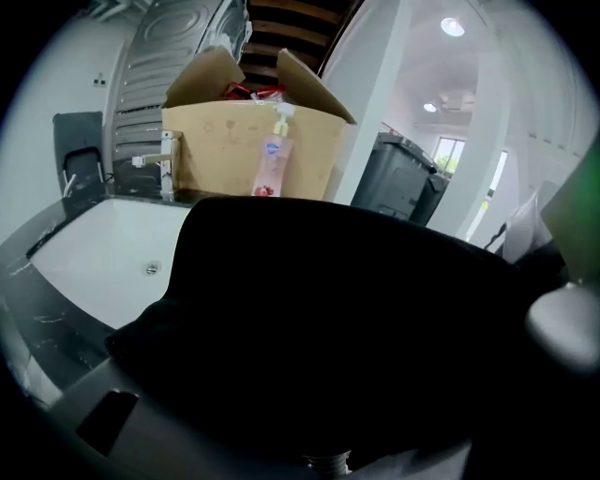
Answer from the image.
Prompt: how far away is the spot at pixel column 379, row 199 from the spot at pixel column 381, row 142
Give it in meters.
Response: 0.350 meters.

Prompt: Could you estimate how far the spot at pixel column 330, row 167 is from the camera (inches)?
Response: 15.0 inches.

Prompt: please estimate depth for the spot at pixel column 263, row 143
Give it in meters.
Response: 0.269 meters.

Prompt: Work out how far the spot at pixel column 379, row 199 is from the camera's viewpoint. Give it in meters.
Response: 0.812 meters.

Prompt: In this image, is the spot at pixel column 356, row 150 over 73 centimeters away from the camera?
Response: No.

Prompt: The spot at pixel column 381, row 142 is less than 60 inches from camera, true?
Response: Yes.

